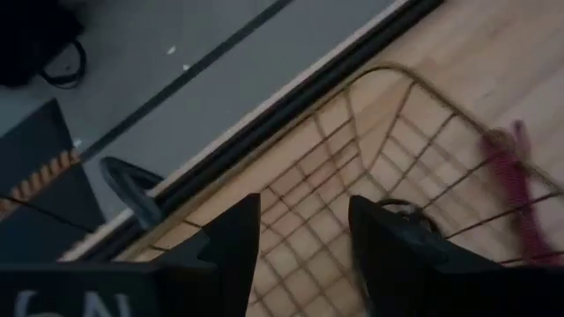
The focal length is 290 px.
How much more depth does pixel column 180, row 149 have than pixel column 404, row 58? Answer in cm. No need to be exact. Pixel column 180, row 149 is 107 cm farther back.
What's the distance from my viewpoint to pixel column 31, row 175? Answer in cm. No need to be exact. I'd estimate 156 cm.
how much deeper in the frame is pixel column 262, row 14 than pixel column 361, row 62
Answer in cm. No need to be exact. Around 121 cm, I think.
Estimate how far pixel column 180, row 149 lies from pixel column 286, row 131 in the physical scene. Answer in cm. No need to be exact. About 118 cm apart.
